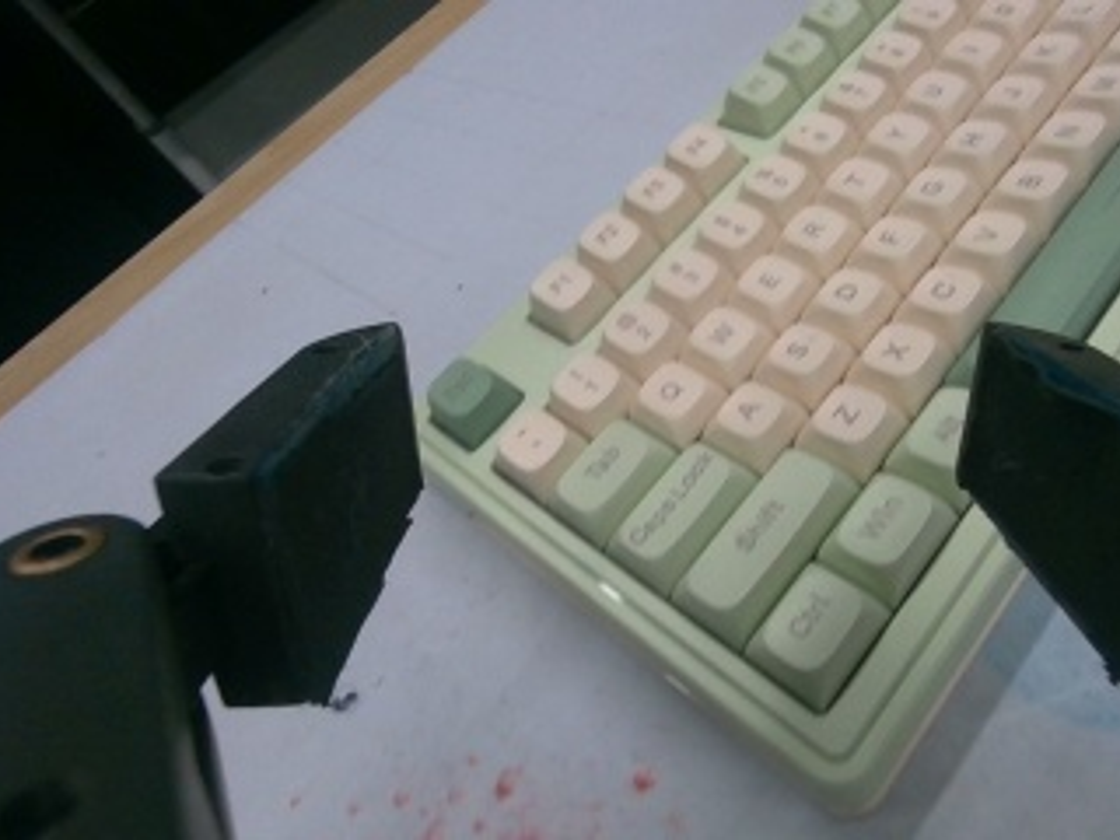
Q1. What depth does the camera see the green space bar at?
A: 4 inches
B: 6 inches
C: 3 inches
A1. B

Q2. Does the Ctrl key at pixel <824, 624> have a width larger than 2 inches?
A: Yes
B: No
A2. B

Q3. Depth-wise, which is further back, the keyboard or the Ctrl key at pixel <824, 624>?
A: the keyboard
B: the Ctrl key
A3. A

